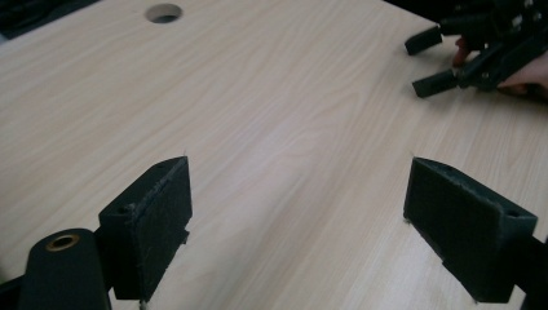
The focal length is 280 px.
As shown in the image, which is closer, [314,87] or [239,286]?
[239,286]

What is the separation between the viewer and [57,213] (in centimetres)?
22.4

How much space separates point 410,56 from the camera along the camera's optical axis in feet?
1.211

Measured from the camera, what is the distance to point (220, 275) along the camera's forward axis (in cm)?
20.9

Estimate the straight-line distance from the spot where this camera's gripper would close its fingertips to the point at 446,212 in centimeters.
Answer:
5.3

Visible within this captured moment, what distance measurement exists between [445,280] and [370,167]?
11.0 cm

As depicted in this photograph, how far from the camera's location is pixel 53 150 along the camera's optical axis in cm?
25.4

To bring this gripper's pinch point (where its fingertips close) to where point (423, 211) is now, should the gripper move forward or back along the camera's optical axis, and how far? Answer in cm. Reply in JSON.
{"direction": "back", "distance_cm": 2.5}

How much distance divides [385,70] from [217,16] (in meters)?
0.236

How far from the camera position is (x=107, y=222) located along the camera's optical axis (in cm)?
6.2

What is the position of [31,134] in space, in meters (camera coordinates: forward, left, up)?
(0.262, 0.228, 0.019)

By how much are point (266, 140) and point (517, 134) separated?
277 millimetres

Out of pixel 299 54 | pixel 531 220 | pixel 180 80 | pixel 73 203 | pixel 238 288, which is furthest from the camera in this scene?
pixel 299 54

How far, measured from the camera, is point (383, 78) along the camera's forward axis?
0.342m

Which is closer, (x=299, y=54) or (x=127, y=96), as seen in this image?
(x=127, y=96)

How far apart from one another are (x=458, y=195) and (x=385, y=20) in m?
0.413

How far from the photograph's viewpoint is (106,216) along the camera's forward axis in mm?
62

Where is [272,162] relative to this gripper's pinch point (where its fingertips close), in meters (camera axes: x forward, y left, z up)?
(0.151, 0.012, 0.001)

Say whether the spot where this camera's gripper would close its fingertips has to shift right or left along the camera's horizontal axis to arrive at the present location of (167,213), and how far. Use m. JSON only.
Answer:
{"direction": "left", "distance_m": 0.039}

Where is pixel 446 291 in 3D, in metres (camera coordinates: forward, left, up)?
(0.215, -0.134, -0.106)

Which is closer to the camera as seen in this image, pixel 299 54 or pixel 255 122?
pixel 255 122

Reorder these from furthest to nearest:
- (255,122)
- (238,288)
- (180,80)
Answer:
1. (180,80)
2. (255,122)
3. (238,288)

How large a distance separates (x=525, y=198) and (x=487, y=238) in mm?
273

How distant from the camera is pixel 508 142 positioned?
30.0 centimetres

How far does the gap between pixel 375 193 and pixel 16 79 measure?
387 mm

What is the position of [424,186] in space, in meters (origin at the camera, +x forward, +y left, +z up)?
(0.087, -0.047, -0.010)

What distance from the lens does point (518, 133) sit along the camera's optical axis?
0.309 metres
